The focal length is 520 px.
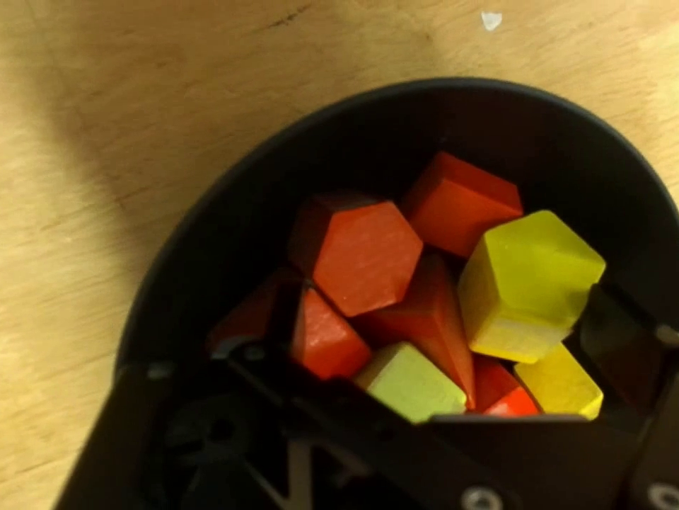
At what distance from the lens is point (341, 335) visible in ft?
0.530

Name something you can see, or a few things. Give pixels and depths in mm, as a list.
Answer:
- yellow pentagonal prism (538, 280): 159 mm

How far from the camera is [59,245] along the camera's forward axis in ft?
0.565

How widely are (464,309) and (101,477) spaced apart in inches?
4.94

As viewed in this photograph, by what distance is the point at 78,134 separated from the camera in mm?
165

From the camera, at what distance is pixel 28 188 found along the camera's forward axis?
6.53 inches

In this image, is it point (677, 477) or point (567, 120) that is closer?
point (677, 477)

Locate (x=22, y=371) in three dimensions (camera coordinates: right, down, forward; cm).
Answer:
(-10.7, 4.0, 18.0)

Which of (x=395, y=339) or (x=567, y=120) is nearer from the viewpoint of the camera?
(x=567, y=120)

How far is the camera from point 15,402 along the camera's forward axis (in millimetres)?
182

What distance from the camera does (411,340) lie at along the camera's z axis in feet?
0.552

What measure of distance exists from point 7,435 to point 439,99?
0.182 meters

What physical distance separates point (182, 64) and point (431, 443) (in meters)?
0.141

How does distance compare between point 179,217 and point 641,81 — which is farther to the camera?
point 641,81

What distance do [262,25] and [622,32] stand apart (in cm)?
13.9

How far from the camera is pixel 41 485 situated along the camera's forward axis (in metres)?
0.191

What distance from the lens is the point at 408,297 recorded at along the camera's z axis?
0.561 ft

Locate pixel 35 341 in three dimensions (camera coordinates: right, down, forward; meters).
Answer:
(-0.102, 0.029, 0.178)
